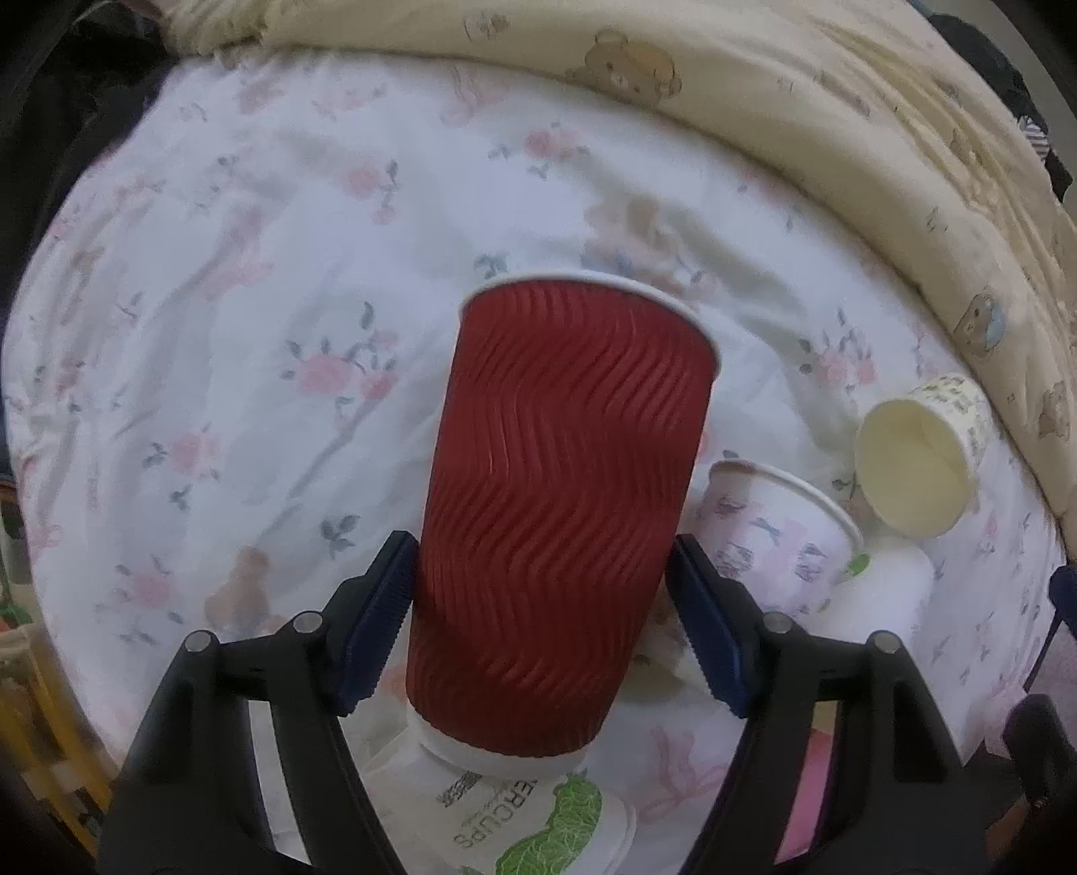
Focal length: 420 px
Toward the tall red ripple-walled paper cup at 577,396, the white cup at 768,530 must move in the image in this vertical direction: up.
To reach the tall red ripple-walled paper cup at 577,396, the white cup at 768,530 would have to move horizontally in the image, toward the left.
